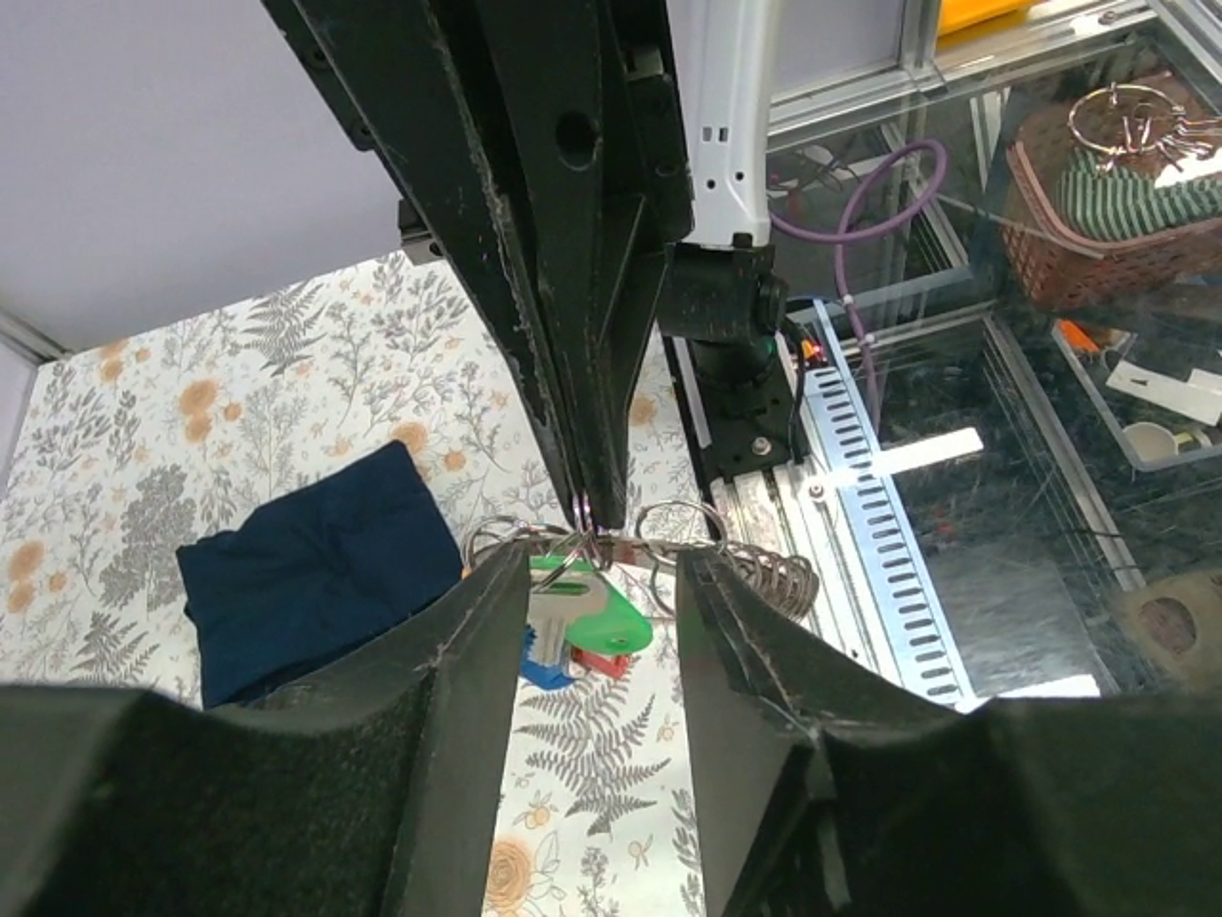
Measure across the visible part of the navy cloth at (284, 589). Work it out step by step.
Real span: about 21.3 cm
Edge pixels: (197, 633), (438, 512)
Span in the image = sqrt((438 - 197)^2 + (633 - 512)^2) = 270 px
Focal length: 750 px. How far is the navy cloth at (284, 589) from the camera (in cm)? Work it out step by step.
Distance = focal length * real span / span in the image = 750 * 21.3 / 270 = 59.2 cm
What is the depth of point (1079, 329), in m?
0.558
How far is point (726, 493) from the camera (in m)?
0.568
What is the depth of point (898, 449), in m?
0.550
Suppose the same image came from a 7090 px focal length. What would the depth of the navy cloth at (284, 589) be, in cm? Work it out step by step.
Distance = focal length * real span / span in the image = 7090 * 21.3 / 270 = 559.3 cm
